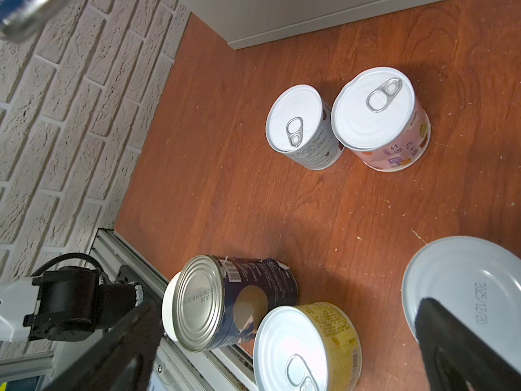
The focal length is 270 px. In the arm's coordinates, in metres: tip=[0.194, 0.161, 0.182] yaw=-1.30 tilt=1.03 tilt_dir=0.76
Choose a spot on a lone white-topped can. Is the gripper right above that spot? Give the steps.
Lone white-topped can: at (489, 301)
Where the gripper would land: (413, 292)
Offset right in the image ~ 0.056 m
Offset up in the image ~ -0.001 m
Image right, in the arm's axes = (cos(yaw), sin(yaw)) = (cos(-1.30), sin(-1.30)) = (0.267, -0.964)
Image up, in the arm's axes = (-sin(yaw), cos(yaw)) = (0.964, 0.267)
Move = offset right * image right + offset up * image up = 0.056 * (0.267, -0.964) + (-0.001) * (0.964, 0.267) = (0.014, -0.054) m
Target = tip + move = (0.194, 0.161) + (0.014, -0.054) = (0.208, 0.107) m
Distance to move = sqrt(0.014**2 + (-0.054)**2) = 0.056 m
Lined up (within 0.02 m)? 0.056 >= 0.02, so no
